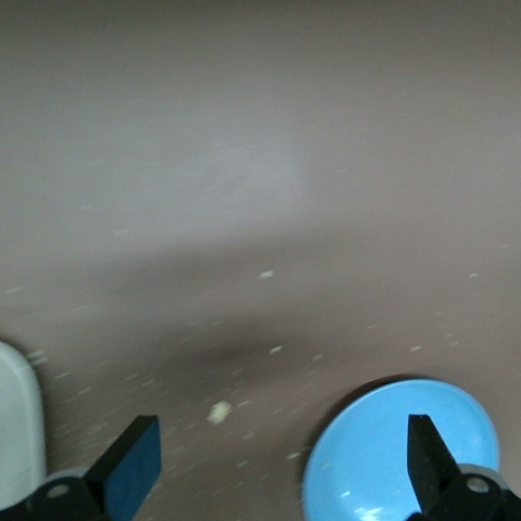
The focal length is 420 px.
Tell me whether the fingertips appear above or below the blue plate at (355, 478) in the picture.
above
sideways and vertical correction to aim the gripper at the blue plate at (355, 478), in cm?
5 to the right / 17 down
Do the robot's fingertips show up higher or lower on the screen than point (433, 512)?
higher
